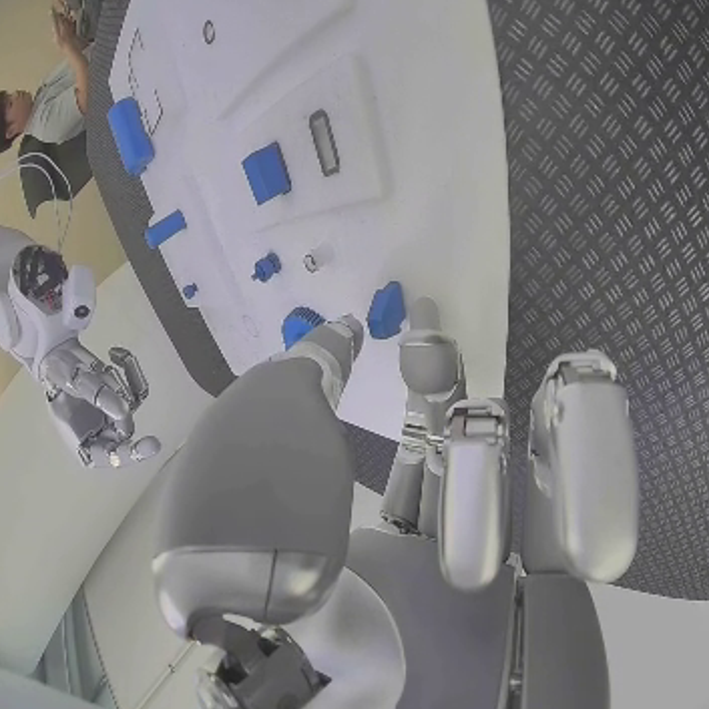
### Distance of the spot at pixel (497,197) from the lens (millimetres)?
The camera is 92 mm from the spot at pixel (497,197).

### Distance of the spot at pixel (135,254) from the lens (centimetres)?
About 43.1 cm from the camera.

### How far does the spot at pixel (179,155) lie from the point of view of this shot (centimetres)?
18.6 cm.

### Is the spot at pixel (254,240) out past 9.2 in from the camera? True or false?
False.

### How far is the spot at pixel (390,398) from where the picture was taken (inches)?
It's 8.1 in away.

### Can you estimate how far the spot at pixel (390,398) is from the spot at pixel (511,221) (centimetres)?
About 13.6 cm apart.

